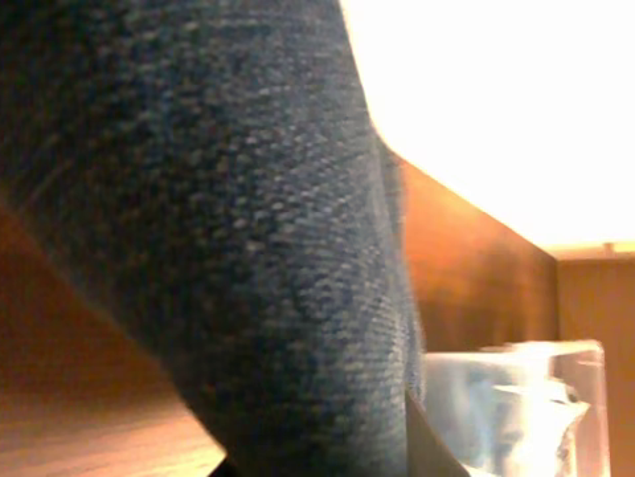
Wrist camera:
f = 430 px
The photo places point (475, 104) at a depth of 343 millimeters.
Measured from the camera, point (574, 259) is 1099 millimeters away.
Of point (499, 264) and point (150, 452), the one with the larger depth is point (499, 264).
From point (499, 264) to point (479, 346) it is 157 millimeters.
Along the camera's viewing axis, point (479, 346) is 569 millimeters out.
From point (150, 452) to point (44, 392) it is 58 millimeters.
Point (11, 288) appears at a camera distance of 169 millimeters.
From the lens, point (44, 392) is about 175 millimeters away.
